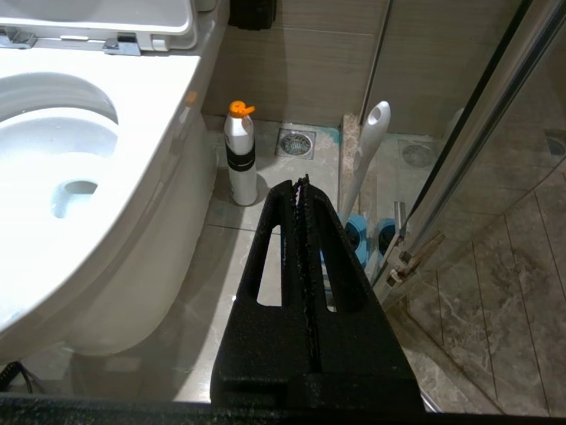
> The bottle at (240, 155) is how far from the camera? I need it in cm. Just the number.
73.2
> Point (75, 84) is how far from the camera? I need it in cm. Just the number.
52.3
> Point (549, 348) is how far from the camera? I need it in cm. Just the number.
70.7
> Point (182, 273) is how far from the camera? I need it in cm. Just the number.
75.6
> Point (15, 303) is how far from the camera? I need it in cm. Just the number.
32.0
> Point (424, 251) is how far from the camera? I need it in cm. Just the number.
43.3
> Point (259, 179) is how far from the camera? I need it in cm. Just the number.
90.7
> What's the length of the vector from point (75, 84) to the bottle at (240, 155)? I need it in cm. Just the number.
31.1
